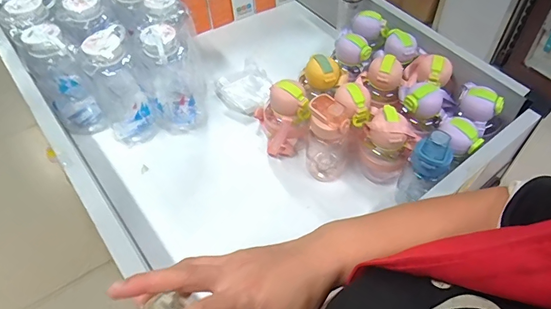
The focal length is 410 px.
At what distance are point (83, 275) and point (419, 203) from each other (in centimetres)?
139.8

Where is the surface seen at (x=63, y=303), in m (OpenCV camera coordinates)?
(-0.694, 0.493, 1.482)

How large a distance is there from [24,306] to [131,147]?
0.876 m

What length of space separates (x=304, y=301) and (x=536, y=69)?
238.7 centimetres

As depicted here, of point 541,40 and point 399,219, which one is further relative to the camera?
point 541,40

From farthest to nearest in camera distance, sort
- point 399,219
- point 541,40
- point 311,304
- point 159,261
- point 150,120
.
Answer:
point 541,40, point 150,120, point 159,261, point 399,219, point 311,304

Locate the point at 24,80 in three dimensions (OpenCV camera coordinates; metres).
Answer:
(-0.480, -0.145, 0.855)

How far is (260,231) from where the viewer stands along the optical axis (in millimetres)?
817

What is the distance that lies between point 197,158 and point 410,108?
0.477 metres

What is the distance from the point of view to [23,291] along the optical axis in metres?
1.461

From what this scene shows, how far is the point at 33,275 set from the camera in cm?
146.9

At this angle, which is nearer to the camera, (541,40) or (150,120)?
(150,120)

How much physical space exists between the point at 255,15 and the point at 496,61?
1.859m

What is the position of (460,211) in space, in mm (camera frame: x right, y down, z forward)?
(172, 54, 364)

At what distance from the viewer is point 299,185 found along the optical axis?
86.7cm

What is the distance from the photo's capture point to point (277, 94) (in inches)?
32.73

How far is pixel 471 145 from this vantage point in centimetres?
73.2

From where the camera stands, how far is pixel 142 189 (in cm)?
88.2

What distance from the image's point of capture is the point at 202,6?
1.155 meters

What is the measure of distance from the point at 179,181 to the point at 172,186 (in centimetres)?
1.8

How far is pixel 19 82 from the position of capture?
2.813 ft

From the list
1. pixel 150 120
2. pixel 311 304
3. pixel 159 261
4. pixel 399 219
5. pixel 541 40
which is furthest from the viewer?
pixel 541 40

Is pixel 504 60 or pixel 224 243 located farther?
pixel 504 60
